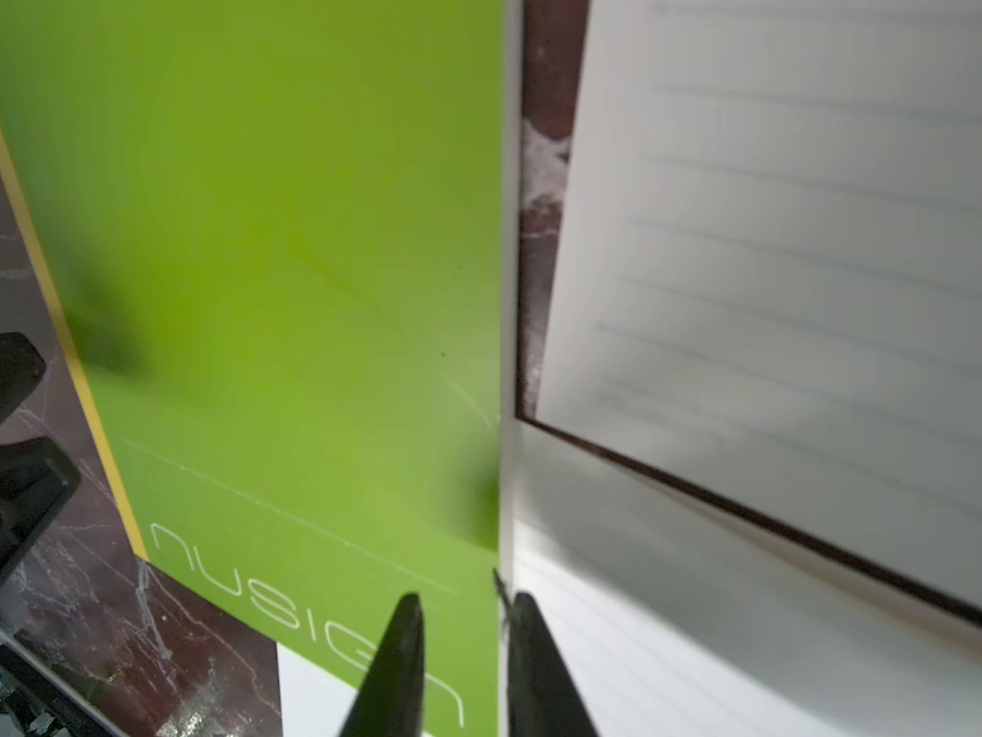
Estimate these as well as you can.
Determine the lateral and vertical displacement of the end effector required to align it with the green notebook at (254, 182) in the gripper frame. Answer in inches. In the gripper frame, pointing the fingers straight at the green notebook at (254, 182) calls for a shift of 1.7 in to the left and 2.5 in up.
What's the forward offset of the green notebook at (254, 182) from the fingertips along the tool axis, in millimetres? Counting only the direction the gripper points, the green notebook at (254, 182) is ahead of the jaw tips by 43 mm.
